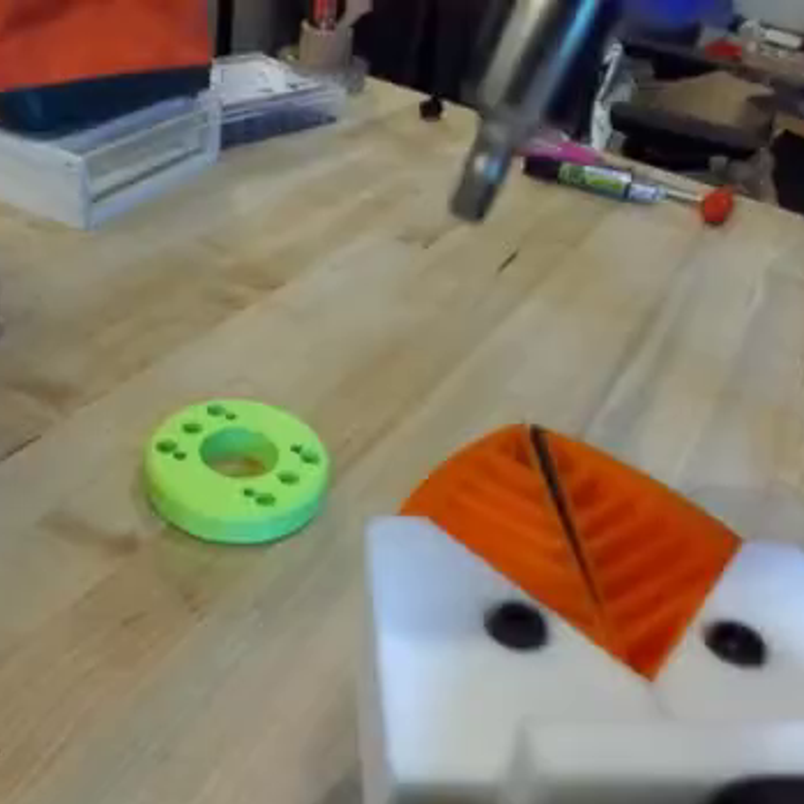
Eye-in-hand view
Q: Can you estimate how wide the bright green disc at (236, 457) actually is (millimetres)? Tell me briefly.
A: Roughly 84 millimeters.
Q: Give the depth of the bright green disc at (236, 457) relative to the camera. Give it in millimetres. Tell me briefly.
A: Maybe 423 millimeters.
